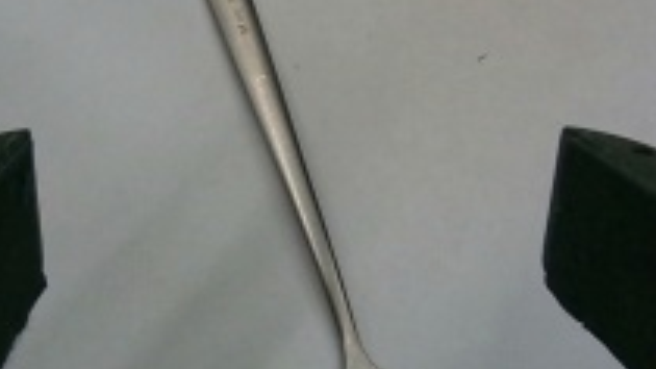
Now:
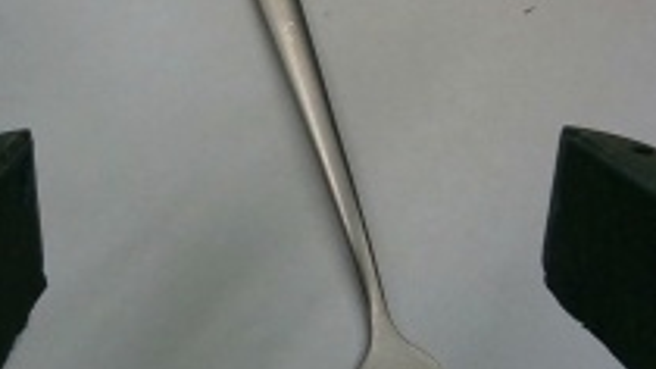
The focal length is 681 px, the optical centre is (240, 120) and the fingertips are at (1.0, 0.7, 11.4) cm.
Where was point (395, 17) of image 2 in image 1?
[358, 67]
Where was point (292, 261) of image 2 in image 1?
[268, 295]
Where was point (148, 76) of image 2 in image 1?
[131, 129]
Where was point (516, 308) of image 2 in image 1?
[482, 333]
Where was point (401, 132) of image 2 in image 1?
[366, 173]
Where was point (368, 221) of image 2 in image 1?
[338, 256]
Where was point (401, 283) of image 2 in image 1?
[371, 314]
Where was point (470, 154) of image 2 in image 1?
[431, 191]
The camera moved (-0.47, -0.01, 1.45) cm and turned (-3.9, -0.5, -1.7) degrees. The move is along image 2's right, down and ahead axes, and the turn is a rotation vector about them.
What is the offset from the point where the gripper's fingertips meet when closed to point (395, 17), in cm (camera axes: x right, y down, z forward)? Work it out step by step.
Same point in image 1: (358, 67)
Lens distortion: small
Corrected for the turn = (358, 67) rotated by (3.9, 0.5, 1.7) degrees = (367, 24)
Parallax in x = 367 - 395 = -28 px
Pixels from centre = 367 - 240 = 127 px
Depth = (focal length × move right - pixels from centre × move ahead) / parallax = (681 × (-0.47) - 127 × 1.45) / (-28) = (-320.07 - 184.15) / (-28) = -504.22 / (-28) = 18.0 cm
Right of the camera = (x - centre x) × depth / focal length = (395 - 240) × 18.0 / 681 = 4.1 cm
Down from the camera = (y - centre y) × depth / focal length = (17 - 120) × 18.0 / 681 = -2.7 cm
From the fingertips = (right, down, depth) - fingertips = (4.1, -2.7, 18.0) - (1.0, 0.7, 11.4) = (3.1, -3.4, 6.6) cm
Between the fingers? no
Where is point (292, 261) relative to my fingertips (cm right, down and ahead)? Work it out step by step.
Same point in image 1: (268, 295)
Lens distortion: small
Corrected for the turn = (268, 295) rotated by (3.9, 0.5, 1.7) degrees = (269, 247)
Parallax in x = 269 - 292 = -23 px
Pixels from centre = 269 - 240 = 29 px
Depth = (focal length × move right - pixels from centre × move ahead) / parallax = (681 × (-0.47) - 29 × 1.45) / (-23) = (-320.07 - 42.05) / (-23) = -362.12 / (-23) = 15.7 cm
Right of the camera = (x - centre x) × depth / focal length = (292 - 240) × 15.7 / 681 = 1.2 cm
Down from the camera = (y - centre y) × depth / focal length = (261 - 120) × 15.7 / 681 = 3.3 cm
From the fingertips = (right, down, depth) - fingertips = (1.2, 3.3, 15.7) - (1.0, 0.7, 11.4) = (0.2, 2.6, 4.3) cm
Between the fingers? no
